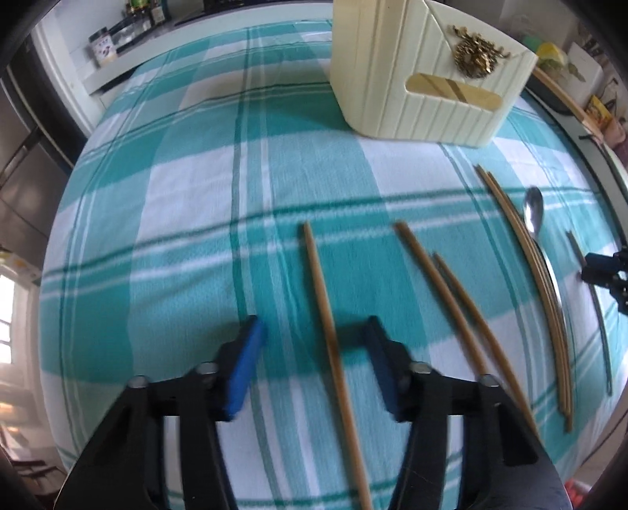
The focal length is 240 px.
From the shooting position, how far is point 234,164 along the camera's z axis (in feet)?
0.546

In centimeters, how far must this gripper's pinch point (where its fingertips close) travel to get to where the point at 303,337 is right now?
1.1

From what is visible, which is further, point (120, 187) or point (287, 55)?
point (287, 55)

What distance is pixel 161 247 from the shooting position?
141 millimetres

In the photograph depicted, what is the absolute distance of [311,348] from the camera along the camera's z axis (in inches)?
4.70

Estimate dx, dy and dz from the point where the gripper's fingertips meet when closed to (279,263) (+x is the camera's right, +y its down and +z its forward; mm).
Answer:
(-18, -33, 6)

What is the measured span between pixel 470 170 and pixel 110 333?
0.309 m

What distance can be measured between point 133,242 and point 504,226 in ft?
0.934

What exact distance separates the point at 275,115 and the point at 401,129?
0.110m

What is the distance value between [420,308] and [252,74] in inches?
12.09

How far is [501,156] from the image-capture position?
18.2 cm

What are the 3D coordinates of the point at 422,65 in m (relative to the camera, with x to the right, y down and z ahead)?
(0.073, -0.129, 0.109)

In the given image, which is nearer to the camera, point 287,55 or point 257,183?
point 257,183

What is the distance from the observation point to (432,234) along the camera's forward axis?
14.4 centimetres

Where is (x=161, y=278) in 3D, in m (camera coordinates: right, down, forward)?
(-0.096, 0.012, 0.133)

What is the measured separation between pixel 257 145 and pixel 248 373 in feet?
0.533

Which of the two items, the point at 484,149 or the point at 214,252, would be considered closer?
the point at 214,252

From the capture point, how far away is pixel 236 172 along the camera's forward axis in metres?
0.163

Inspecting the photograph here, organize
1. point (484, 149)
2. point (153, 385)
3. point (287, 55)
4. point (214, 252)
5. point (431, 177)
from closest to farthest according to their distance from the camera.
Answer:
point (153, 385) < point (214, 252) < point (431, 177) < point (484, 149) < point (287, 55)

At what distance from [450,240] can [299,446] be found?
0.154 meters

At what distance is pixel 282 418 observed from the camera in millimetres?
105

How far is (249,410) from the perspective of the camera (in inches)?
4.18

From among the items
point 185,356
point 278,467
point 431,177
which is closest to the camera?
point 278,467

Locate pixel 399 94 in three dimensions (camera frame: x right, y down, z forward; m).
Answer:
(0.062, -0.117, 0.135)

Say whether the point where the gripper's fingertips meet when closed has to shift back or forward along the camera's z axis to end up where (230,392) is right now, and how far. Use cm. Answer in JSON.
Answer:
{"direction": "back", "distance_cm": 6.3}

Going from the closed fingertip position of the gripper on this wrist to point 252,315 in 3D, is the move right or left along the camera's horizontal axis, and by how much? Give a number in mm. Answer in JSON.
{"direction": "left", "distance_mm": 30}

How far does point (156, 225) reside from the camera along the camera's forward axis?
14.7 centimetres
